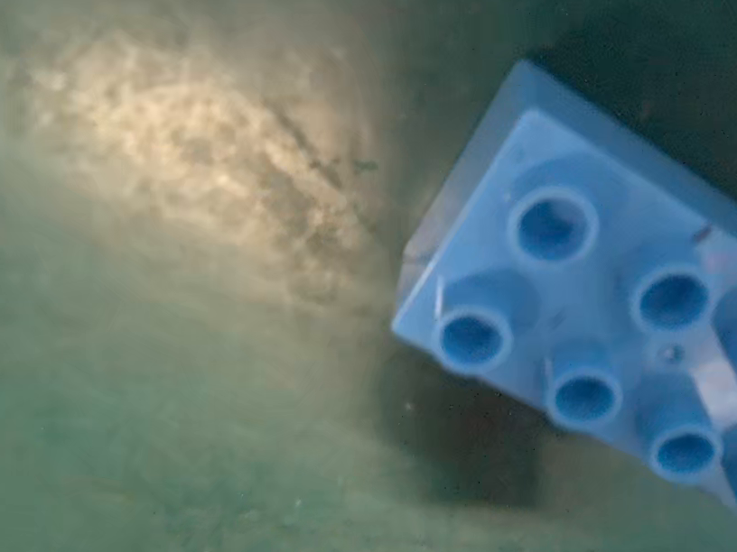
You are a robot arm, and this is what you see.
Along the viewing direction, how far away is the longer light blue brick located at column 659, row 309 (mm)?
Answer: ~74 mm.
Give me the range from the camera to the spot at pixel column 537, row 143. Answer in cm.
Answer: ~7.0 cm.
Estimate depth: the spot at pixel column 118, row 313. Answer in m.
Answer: ~0.107 m.
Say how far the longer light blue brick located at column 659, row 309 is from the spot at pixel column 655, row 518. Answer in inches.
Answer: ~2.3 in.
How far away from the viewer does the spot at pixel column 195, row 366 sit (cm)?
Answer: ~11.0 cm.
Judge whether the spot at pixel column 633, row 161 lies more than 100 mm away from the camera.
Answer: No.
